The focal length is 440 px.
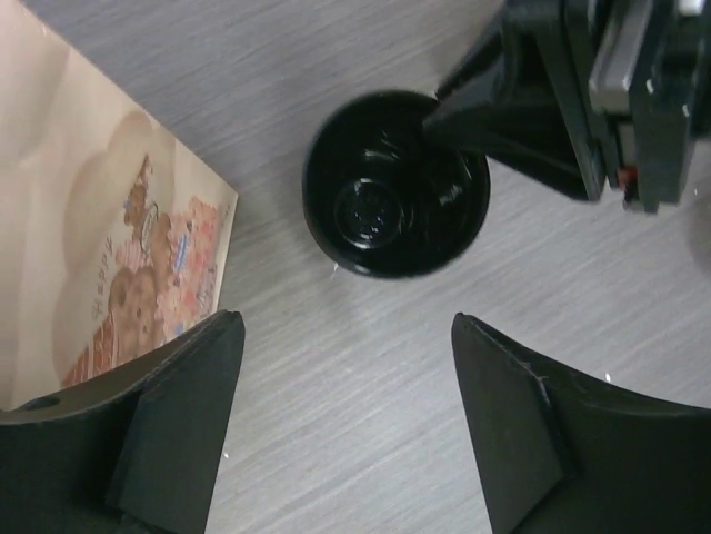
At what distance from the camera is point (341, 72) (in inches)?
12.87

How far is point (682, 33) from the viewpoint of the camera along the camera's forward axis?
0.265 feet

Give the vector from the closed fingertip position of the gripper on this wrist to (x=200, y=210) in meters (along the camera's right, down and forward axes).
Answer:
(-0.079, -0.049, 0.082)

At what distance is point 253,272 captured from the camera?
31.9 cm

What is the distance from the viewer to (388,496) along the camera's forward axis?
1.085ft

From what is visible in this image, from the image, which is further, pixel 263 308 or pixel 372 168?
pixel 263 308

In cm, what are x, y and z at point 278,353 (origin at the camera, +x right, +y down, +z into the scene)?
(-5.7, 6.2, 32.1)

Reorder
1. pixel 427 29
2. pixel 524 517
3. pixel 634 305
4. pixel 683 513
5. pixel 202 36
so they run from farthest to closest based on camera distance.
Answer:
pixel 634 305
pixel 427 29
pixel 202 36
pixel 524 517
pixel 683 513

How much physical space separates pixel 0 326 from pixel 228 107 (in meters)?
0.261

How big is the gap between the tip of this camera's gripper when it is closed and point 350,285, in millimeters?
178

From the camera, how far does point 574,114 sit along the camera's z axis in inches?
4.38

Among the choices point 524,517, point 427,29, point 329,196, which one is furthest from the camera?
point 427,29

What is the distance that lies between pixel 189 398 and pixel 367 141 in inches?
7.31

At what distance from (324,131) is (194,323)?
136 mm

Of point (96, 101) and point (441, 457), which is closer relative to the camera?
point (96, 101)

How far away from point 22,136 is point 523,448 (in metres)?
0.124

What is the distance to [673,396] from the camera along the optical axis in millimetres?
361

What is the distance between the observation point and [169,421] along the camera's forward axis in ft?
0.296

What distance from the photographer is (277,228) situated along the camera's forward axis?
12.63 inches

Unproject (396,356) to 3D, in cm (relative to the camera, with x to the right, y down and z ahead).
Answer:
(3.0, 6.6, 33.2)

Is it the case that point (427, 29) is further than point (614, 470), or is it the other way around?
point (427, 29)

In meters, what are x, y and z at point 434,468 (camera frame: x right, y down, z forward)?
(0.061, 0.154, 0.335)

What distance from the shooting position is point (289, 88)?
1.057ft

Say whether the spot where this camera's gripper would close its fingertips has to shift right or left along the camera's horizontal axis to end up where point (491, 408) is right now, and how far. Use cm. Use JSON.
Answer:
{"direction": "right", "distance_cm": 3.8}

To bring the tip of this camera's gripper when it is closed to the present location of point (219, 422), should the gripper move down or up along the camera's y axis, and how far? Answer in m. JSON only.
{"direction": "down", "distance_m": 0.025}

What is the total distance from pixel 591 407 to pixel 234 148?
299mm

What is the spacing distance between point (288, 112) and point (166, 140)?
167 mm
